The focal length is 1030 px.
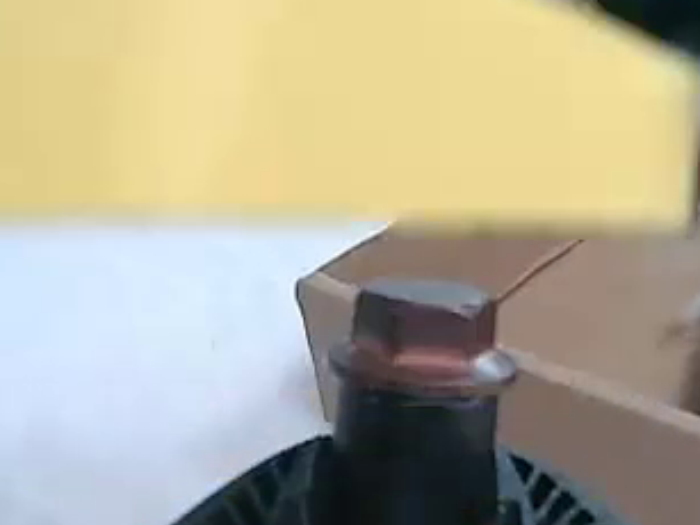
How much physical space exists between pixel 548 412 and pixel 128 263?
0.188 metres

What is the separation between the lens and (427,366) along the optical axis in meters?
0.112

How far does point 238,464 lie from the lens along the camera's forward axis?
0.240 m

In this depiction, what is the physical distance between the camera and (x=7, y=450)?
0.257 metres

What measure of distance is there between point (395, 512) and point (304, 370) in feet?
0.517

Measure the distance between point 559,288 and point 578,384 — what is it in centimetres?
10.7

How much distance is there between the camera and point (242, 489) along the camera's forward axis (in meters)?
0.118

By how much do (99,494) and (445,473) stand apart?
0.143 meters

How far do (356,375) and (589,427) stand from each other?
3.08 inches

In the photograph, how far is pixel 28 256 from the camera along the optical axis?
0.350 m

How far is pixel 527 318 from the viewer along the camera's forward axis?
0.273m

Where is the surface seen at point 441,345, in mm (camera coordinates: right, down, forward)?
(10, 9, 114)

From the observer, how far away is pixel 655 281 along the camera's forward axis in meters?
0.280

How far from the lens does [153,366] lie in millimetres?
282

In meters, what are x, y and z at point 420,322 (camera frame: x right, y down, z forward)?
(0.008, 0.007, 0.113)

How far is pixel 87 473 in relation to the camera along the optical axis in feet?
0.803

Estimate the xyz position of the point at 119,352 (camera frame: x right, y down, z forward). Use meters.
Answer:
(-0.063, 0.025, 0.291)
